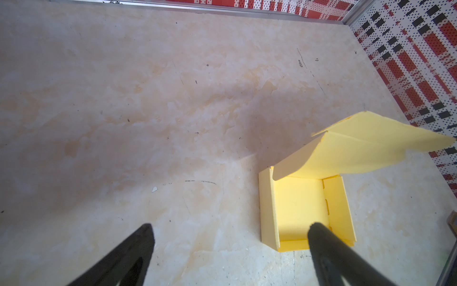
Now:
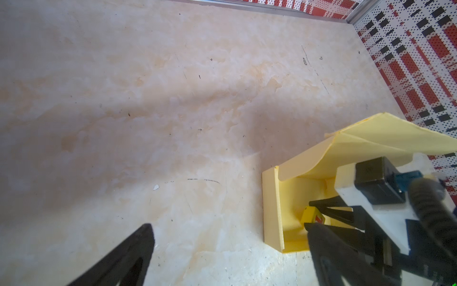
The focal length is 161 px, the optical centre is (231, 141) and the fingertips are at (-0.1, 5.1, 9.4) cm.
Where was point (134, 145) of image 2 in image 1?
[133, 150]
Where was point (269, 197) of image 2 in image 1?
[265, 197]
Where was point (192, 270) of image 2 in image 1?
[190, 269]
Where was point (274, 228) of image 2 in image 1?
[270, 227]
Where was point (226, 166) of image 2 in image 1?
[223, 168]
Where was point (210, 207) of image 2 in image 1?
[207, 208]
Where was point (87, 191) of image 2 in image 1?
[89, 194]
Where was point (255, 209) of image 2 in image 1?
[252, 209]
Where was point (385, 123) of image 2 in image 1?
[368, 121]
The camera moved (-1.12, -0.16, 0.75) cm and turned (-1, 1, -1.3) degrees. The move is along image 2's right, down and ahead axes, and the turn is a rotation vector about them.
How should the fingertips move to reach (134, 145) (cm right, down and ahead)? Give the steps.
In image 1: (133, 150)
Lens distortion: small
Corrected for the turn = (133, 150) rotated by (1, -1, 1.3) degrees = (129, 145)
Parallax in x = 129 - 134 = -5 px, too small to triangulate
Estimated depth ≈ 21.7 cm
Right of the camera = (x - centre x) · depth / focal length = (134 - 231) · 21.7 / 161 = -13.1 cm
Down from the camera = (y - centre y) · depth / focal length = (145 - 141) · 21.7 / 161 = 0.5 cm
From the fingertips = (right, down, depth) - fingertips = (-13.1, 0.5, 21.7) - (-0.1, 5.1, 9.4) = (-13.0, -4.6, 12.3) cm
Between the fingers? no
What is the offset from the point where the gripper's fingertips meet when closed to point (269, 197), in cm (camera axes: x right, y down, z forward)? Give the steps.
In image 1: (265, 197)
Lens distortion: small
Corrected for the turn = (265, 197) rotated by (1, -1, 1.3) degrees = (261, 194)
Parallax in x = 261 - 269 = -8 px, too small to triangulate
Estimated depth ≈ 24.7 cm
Right of the camera ≈ 5.7 cm
Down from the camera ≈ 8.1 cm
From the fingertips = (right, down, depth) - fingertips = (5.7, 8.1, 24.7) - (-0.1, 5.1, 9.4) = (5.8, 3.0, 15.3) cm
Between the fingers? no
